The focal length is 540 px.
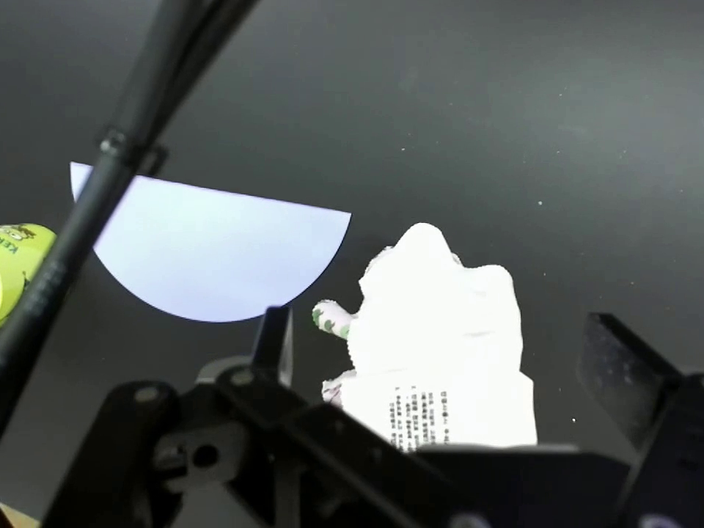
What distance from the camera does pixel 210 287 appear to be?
48.7 centimetres

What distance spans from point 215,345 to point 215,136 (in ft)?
0.623

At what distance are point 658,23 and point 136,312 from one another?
0.502 metres

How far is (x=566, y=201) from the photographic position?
44.8 centimetres

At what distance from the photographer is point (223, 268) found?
0.483m

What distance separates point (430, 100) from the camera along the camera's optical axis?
44.6 centimetres

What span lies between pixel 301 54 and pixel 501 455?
0.417 metres

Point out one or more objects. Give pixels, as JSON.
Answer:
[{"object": "cloth", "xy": [438, 323]}, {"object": "black cable", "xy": [78, 242]}]

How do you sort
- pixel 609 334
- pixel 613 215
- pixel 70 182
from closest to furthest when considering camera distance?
pixel 609 334 < pixel 613 215 < pixel 70 182

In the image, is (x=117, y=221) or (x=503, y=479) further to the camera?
(x=117, y=221)

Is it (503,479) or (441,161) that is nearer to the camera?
(503,479)

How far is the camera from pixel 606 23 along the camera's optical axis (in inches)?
16.76

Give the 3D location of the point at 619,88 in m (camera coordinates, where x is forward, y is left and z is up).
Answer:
(0.431, -0.211, 0.139)

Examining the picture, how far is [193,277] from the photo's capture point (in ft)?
1.600

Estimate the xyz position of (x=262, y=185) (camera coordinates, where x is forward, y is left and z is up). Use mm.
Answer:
(470, 79, 69)

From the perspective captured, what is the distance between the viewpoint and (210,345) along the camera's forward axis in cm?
49.7

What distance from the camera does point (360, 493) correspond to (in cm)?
7.8

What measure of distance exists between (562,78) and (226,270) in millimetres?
324
